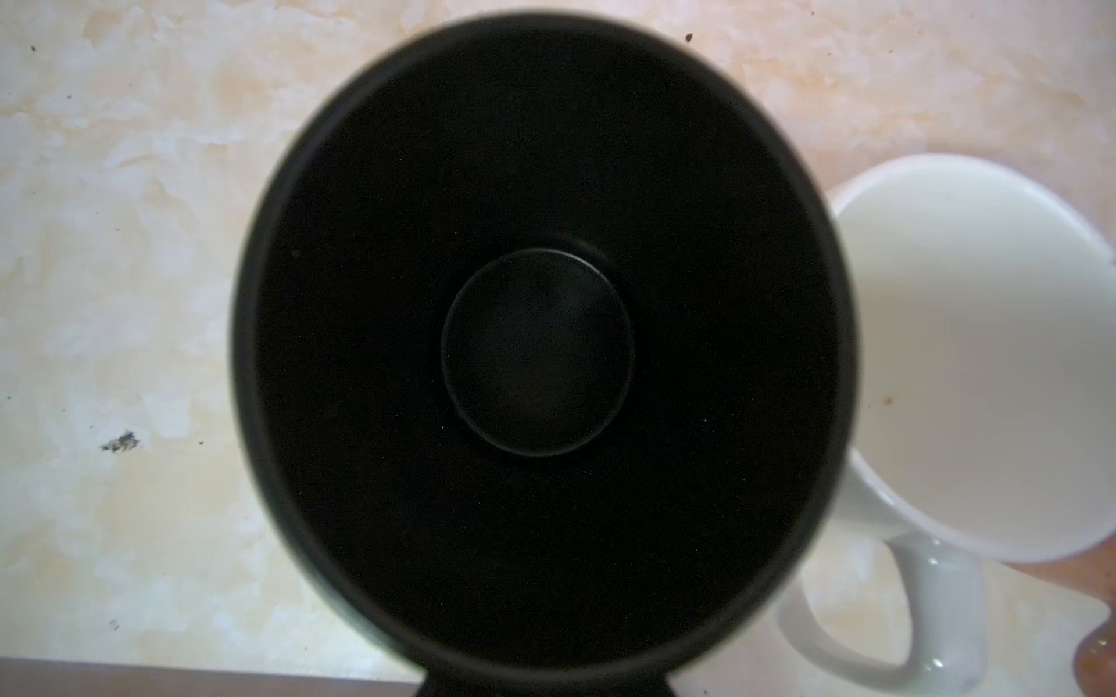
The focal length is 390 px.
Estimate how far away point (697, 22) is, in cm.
20.0
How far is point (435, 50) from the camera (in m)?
0.054
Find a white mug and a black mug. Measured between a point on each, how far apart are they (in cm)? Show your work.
White mug: at (943, 308), depth ≈ 12.0 cm
Black mug: at (544, 337), depth ≈ 14.2 cm
Difference in the image plane ≈ 12.3 cm
Depth difference = 14.2 - 12.0 = 2.2 cm
Straight-line distance = √(difference in the image plane² + depth difference²) = √(12.3² + 2.2²) = 12.5 cm
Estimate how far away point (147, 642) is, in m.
0.138
